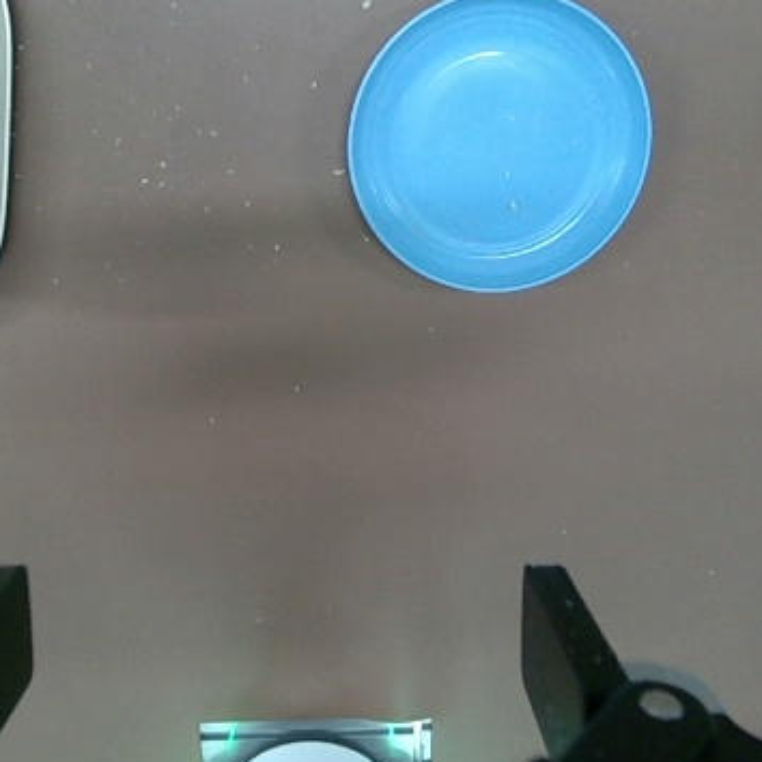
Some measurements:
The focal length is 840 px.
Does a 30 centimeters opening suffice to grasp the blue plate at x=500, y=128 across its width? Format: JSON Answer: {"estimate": true}
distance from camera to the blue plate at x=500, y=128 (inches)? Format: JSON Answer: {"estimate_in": 22.0}
